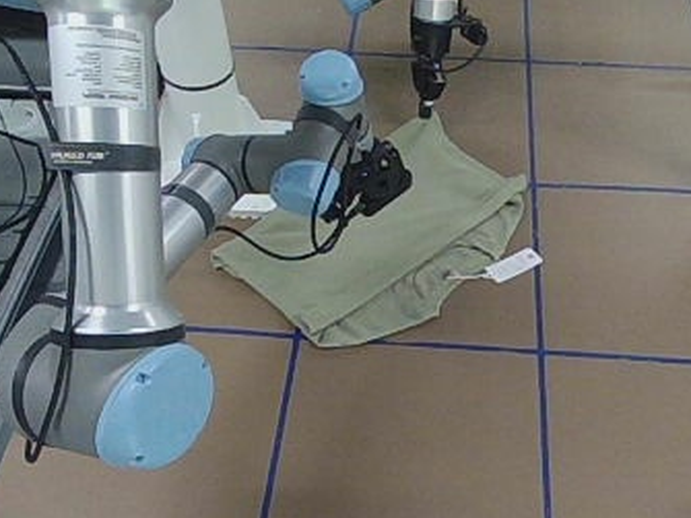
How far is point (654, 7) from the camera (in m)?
1.841
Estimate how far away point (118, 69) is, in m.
0.616
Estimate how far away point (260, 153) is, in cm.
93.6
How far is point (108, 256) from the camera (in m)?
0.646
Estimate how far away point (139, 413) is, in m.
0.645
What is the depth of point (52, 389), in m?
0.673
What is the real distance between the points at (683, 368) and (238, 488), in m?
0.721
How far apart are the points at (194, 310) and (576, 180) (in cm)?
76.2
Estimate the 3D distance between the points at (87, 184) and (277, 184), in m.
0.307
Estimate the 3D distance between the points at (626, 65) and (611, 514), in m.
1.098
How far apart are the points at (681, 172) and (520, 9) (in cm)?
64.0
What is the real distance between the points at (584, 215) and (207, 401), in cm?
92.6
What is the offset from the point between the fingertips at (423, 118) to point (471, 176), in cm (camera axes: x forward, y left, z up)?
-4.3, -9.0, -12.6
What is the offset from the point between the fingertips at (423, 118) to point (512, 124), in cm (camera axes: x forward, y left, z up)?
5.2, -18.5, 0.4
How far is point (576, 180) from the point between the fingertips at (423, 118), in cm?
32.6
